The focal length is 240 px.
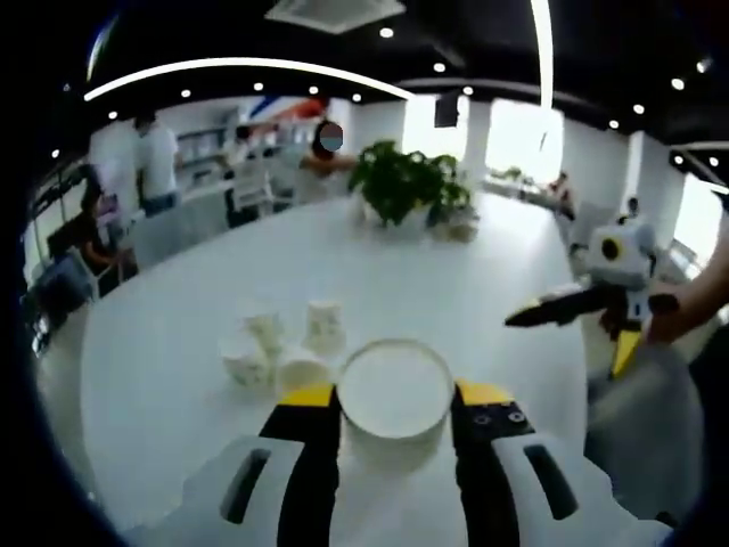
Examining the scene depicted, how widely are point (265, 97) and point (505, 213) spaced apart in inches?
205.62

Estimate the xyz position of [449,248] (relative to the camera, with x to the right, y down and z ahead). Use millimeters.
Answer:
(185, -96, 727)

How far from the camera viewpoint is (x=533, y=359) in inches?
13.66

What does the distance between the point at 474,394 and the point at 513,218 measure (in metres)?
1.289

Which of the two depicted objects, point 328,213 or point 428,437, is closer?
point 428,437

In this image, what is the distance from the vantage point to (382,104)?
489.8 cm

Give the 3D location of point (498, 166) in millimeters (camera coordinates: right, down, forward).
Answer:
(2312, -2401, 4368)

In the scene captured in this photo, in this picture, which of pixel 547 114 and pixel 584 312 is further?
pixel 547 114

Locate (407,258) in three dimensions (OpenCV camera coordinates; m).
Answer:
(0.049, -0.060, 0.653)

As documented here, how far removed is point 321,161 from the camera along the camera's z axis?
1.400m

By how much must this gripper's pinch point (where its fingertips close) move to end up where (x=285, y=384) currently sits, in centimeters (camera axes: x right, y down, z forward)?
(-12.4, 7.6, 13.3)

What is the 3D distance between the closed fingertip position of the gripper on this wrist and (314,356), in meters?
0.178

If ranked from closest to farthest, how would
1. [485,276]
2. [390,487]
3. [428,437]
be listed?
[428,437]
[390,487]
[485,276]

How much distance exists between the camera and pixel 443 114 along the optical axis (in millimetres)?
1807

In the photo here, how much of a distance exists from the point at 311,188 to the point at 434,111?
57.74 inches

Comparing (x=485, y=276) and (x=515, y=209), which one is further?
(x=515, y=209)

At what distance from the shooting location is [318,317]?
32.5 centimetres

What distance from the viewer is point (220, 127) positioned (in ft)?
9.918

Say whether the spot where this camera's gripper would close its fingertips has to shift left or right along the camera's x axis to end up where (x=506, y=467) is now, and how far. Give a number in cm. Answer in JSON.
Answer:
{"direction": "right", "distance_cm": 3.2}

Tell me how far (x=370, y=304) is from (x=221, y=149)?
192.43 inches

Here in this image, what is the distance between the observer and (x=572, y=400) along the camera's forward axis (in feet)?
0.863

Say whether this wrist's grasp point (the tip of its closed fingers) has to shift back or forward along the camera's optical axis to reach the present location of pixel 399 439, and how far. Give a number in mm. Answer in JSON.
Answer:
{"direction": "back", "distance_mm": 45}

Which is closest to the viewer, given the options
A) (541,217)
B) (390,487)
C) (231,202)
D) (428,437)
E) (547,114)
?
(428,437)

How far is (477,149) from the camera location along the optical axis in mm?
4445

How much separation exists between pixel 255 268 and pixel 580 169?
5.568 m

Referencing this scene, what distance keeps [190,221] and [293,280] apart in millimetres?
636

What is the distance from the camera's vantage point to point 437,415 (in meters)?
0.084
